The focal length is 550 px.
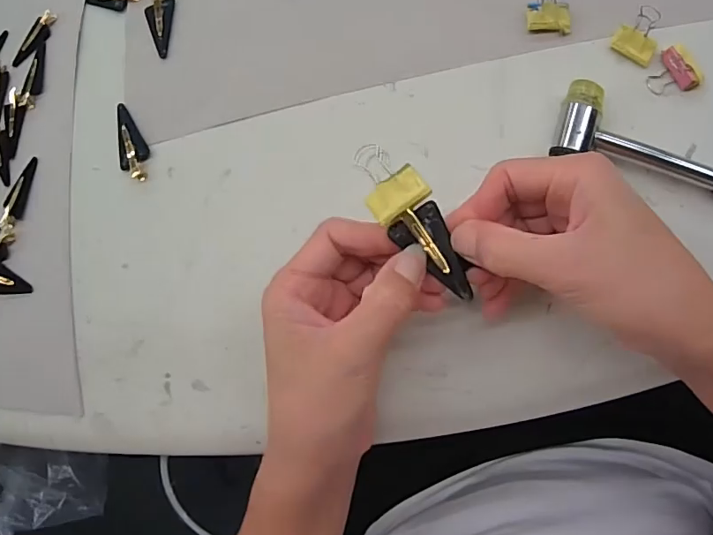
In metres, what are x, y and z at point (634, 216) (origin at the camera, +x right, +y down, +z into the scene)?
(0.118, -0.019, 0.210)

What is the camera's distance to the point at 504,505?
14.13 inches

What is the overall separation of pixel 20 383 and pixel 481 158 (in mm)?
375

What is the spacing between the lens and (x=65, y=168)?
14.47 inches

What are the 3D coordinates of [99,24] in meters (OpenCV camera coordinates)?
(-0.213, -0.189, 0.375)

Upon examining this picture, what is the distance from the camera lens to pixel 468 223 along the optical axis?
241mm

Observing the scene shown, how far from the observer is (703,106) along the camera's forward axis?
271mm

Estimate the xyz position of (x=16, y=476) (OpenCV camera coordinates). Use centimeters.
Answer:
(-37.1, 24.5, 48.3)

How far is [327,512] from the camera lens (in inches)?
10.99

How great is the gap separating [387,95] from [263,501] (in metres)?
0.243

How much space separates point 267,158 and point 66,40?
9.04 inches

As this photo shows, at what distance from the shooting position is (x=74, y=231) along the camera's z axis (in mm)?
362

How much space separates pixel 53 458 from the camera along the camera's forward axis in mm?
503

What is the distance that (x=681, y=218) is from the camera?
10.69 inches

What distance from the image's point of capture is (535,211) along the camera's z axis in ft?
0.840
